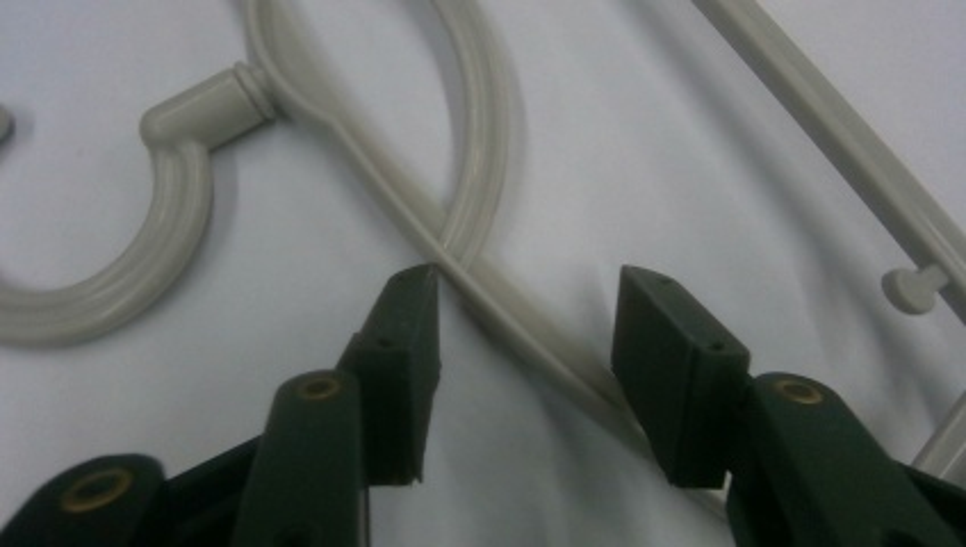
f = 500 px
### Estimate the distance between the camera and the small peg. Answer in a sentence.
The small peg is at a depth of 4.5 in.

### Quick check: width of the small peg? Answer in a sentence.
The true width of the small peg is 0.5 in.

